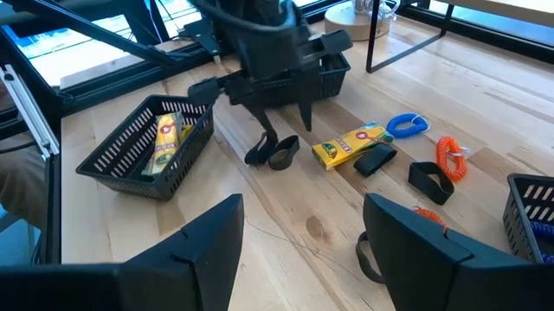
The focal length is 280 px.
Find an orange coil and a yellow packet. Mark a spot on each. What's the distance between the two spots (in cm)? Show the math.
Orange coil: pixel (447, 145), depth ≈ 34.1 cm
Yellow packet: pixel (339, 149), depth ≈ 34.5 cm
Difference in the image plane ≈ 13.1 cm
Depth difference = 34.5 - 34.1 = 0.4 cm
Straight-line distance = √(difference in the image plane² + depth difference²) = √(13.1² + 0.4²) = 13.1 cm
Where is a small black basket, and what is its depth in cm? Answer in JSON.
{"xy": [278, 94], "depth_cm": 42.7}
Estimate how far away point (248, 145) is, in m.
0.40
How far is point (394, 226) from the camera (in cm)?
8.2
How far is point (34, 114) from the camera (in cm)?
43.1
